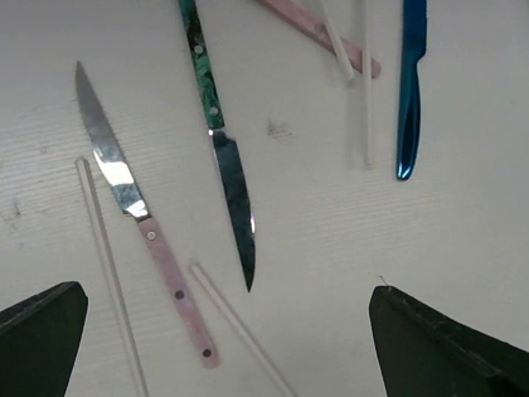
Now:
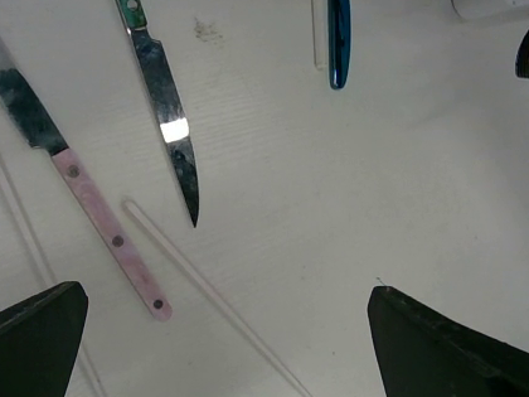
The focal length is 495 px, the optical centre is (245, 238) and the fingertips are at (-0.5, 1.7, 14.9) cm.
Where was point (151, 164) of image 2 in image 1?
[217, 236]
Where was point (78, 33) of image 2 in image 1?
[171, 132]
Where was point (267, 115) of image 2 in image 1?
[328, 200]
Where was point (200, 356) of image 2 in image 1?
out of view
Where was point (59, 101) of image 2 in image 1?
[152, 182]
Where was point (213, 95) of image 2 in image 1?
[278, 182]
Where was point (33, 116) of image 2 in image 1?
[128, 192]
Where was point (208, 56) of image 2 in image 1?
[277, 150]
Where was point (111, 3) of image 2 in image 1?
[199, 110]
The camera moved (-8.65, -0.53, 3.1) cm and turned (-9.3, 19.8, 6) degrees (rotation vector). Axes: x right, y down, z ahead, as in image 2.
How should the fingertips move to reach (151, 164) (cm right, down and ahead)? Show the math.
In image 1: (217, 236)
Lens distortion: small
Without the rotation = (217, 236) rotated by (9.3, -19.8, -6) degrees = (28, 163)
Shift in x = 28 - 151 = -123 px
Pixels from centre = 28 - 245 = -217 px
Depth = (focal length × move right - pixels from centre × move ahead) / shift = (495 × (-8.65) - (-217) × 3.1) / (-123) = (-4281.75 - (-672.7)) / (-123) = -3609.05 / (-123) = 29.3 cm
Right of the camera = (x - centre x) × depth / focal length = (151 - 245) × 29.3 / 495 = -5.6 cm
Down from the camera = (y - centre y) × depth / focal length = (164 - 238) × 29.3 / 495 = -4.4 cm
Offset = (right, down, depth) - fingertips = (-5.6, -4.4, 29.3) - (-0.5, 1.7, 14.9) = (-5.1, -6.1, 14.4) cm
Between the fingers? no
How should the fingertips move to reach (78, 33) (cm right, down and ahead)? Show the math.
In image 1: (171, 132)
Lens distortion: small
Without the rotation = (171, 132) rotated by (9.3, -19.8, -6) degrees = (-50, 43)
Shift in x = -50 - 78 = -128 px
Pixels from centre = -50 - 245 = -295 px
Depth = (focal length × move right - pixels from centre × move ahead) / shift = (495 × (-8.65) - (-295) × 3.1) / (-128) = (-4281.75 - (-914.5)) / (-128) = -3367.25 / (-128) = 26.3 cm
Right of the camera ≈ -9.0 cm
Down from the camera ≈ -11.0 cm
Offset = (right, down, depth) - fingertips = (-9.0, -11.0, 26.3) - (-0.5, 1.7, 14.9) = (-8.5, -12.7, 11.4) cm
Between the fingers? no
